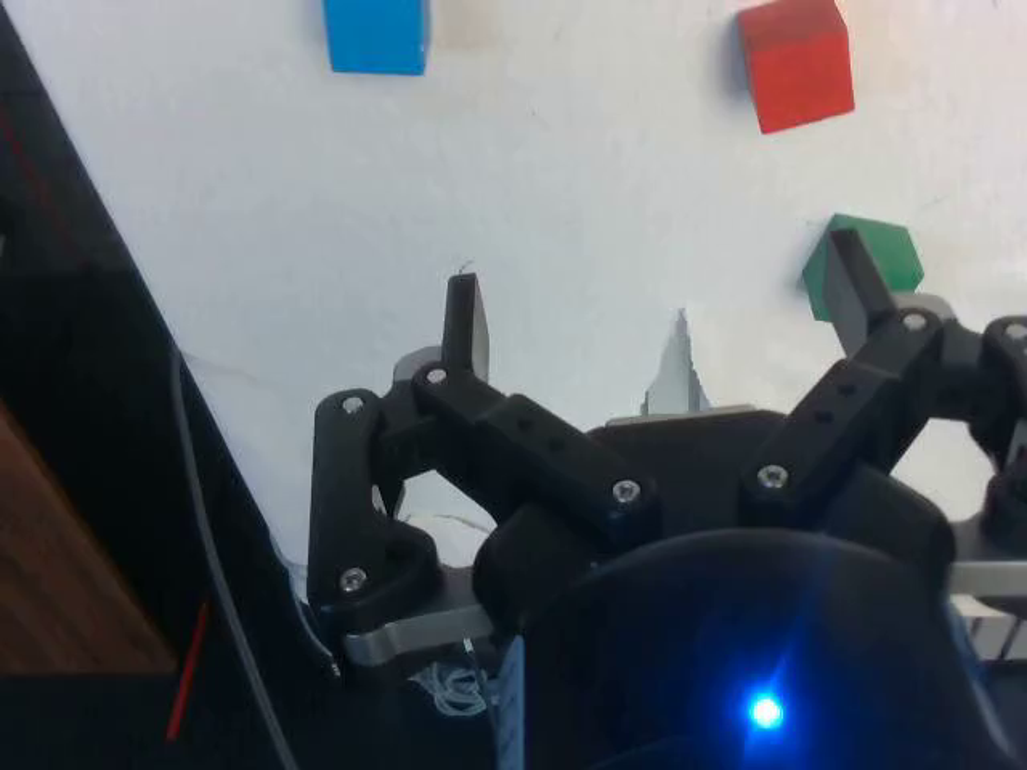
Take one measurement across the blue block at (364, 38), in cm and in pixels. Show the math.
True size ≈ 5.0 cm
Edges: (328, 38), (427, 38)
Apparent size = 427 - 328 = 99 px
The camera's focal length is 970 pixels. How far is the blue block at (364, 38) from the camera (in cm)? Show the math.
Distance from the camera = focal length × true size / apparent size = 970 × 5.0 / 99 = 49.0 cm
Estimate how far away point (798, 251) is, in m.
0.644
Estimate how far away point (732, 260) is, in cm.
65.1
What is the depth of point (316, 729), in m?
1.120
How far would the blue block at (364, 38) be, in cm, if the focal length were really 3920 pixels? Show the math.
Distance from the camera = focal length × true size / apparent size = 3920 × 5.0 / 99 = 198.0 cm
